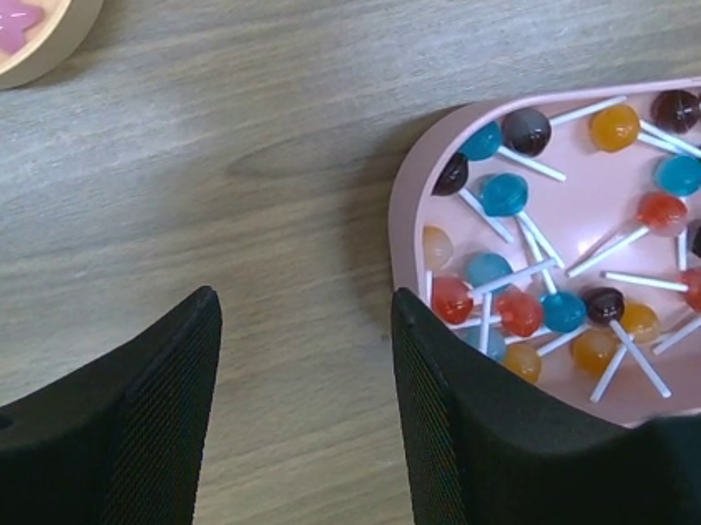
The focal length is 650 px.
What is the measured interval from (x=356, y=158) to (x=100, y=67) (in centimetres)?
8.3

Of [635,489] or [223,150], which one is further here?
[223,150]

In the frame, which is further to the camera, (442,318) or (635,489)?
(442,318)

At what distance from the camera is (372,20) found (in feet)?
0.658

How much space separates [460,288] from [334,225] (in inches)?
1.79

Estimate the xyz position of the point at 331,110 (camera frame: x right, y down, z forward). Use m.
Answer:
(-0.006, -0.048, 0.204)

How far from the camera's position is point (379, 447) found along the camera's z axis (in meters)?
0.234

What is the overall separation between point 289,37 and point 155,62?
0.042m

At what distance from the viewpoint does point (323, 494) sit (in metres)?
0.234

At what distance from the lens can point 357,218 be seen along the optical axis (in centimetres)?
21.4

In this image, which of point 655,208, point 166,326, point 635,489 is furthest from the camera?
point 655,208

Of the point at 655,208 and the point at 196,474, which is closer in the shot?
the point at 196,474

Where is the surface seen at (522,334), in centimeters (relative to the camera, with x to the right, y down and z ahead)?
(5.7, 2.4, 22.0)

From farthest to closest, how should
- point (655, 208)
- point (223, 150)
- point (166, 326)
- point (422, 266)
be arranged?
point (655, 208), point (223, 150), point (422, 266), point (166, 326)

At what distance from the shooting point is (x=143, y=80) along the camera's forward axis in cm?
19.2

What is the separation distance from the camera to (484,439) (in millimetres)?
66

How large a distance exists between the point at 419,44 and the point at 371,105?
0.025m

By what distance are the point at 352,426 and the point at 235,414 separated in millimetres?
41

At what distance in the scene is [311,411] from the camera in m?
0.226

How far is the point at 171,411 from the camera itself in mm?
107

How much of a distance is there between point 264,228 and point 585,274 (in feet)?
0.364

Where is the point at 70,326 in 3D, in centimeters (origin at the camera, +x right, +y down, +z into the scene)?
(-8.9, 2.0, 20.5)

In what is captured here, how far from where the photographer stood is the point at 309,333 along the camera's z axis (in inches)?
8.65
